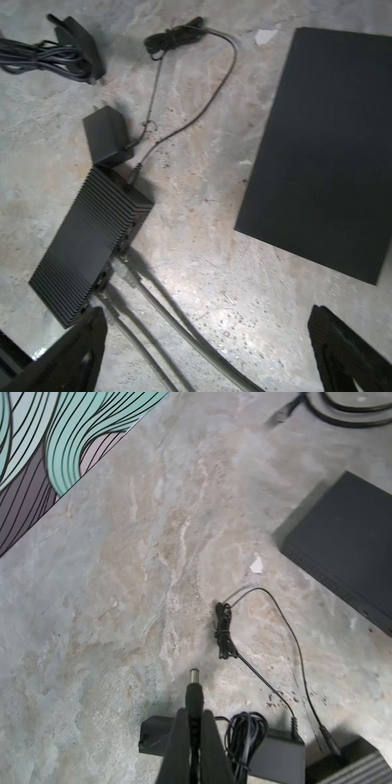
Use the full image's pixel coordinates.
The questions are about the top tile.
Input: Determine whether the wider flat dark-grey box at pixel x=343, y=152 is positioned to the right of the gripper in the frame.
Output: Yes
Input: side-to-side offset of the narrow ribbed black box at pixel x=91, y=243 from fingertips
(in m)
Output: 0.110 left
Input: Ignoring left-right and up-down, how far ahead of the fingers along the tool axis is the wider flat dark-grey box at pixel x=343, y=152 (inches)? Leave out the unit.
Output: 3.6
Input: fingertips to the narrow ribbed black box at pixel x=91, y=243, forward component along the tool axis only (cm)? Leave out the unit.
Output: 11.0
